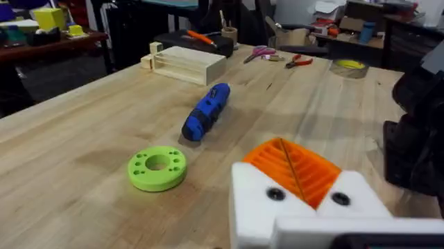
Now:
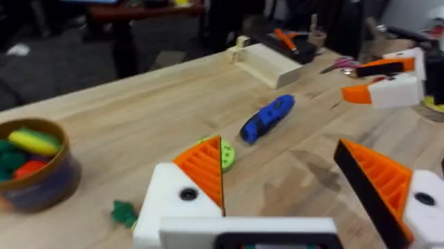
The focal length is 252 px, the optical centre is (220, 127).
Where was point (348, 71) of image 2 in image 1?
[268, 56]
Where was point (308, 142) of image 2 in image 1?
[259, 123]
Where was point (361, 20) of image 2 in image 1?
[262, 19]
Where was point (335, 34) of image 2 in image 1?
[241, 38]
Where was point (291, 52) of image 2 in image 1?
[210, 46]
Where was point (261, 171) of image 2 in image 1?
[223, 167]
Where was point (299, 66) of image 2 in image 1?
[223, 56]
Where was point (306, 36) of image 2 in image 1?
[219, 33]
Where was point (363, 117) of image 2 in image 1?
[298, 89]
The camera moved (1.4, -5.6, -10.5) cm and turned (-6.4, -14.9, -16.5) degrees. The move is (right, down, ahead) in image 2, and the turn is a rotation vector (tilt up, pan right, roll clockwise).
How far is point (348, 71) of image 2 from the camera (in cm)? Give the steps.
In image 1: (268, 56)
Lens distortion: small
Corrected for the turn = (268, 56) rotated by (6.4, 14.9, 16.5) degrees = (370, 45)
Parallax in y = 45 − 71 = -26 px
Pixels from centre = 45 − 127 = -82 px
Depth = (focal length × move down − pixels from centre × move ahead) ÷ parallax = (252 × (-5.6) − (-82) × (-10.5)) ÷ (-26) = (-1411.2 − 861) ÷ (-26) = -2272.2 ÷ (-26) = 87.4 cm
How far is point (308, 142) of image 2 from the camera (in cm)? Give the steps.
In image 1: (259, 123)
Lens distortion: small
Corrected for the turn = (259, 123) rotated by (6.4, 14.9, 16.5) degrees = (334, 116)
Parallax in x = 334 − 308 = 26 px
Pixels from centre = 334 − 220 = 114 px
Depth = (focal length × move right − pixels from centre × move ahead) ÷ parallax = (252 × 1.4 − 114 × (-10.5)) ÷ 26 = (352.8 − (-1197)) ÷ 26 = 1549.8 ÷ 26 = 59.6 cm
